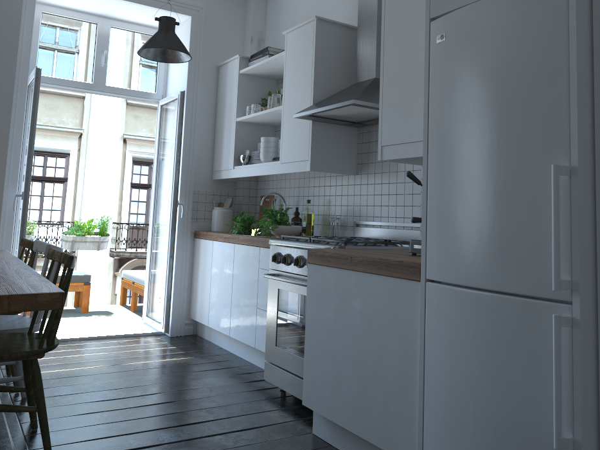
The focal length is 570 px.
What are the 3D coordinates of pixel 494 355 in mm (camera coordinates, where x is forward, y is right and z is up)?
(1842, 610, -404)

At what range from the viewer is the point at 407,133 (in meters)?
2.68

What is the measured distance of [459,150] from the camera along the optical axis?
77.4 inches

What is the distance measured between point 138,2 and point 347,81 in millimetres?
2046

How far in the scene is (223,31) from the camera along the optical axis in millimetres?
5010

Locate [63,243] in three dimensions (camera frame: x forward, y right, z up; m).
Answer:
(5.90, -2.44, -0.19)

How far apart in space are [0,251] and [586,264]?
357 cm

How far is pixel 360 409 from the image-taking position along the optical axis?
2448 millimetres

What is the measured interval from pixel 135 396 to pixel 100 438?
598mm

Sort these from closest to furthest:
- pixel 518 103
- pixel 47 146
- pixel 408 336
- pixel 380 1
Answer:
pixel 518 103
pixel 408 336
pixel 380 1
pixel 47 146

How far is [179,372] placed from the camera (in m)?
3.81

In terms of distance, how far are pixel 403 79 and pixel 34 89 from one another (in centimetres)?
287

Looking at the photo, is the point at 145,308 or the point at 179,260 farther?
the point at 145,308

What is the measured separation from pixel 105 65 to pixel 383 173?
9.32 feet

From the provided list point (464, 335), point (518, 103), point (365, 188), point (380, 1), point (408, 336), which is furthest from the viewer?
point (365, 188)

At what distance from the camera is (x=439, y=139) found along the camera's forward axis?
2.06 m

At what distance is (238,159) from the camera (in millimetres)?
4671

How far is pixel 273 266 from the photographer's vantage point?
3.47 metres

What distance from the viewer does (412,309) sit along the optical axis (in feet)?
7.21

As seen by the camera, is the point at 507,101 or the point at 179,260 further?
the point at 179,260

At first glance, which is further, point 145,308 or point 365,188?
point 145,308

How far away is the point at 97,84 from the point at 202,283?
6.50 ft

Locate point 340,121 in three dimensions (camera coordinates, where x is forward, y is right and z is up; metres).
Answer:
(3.75, 0.27, 0.70)
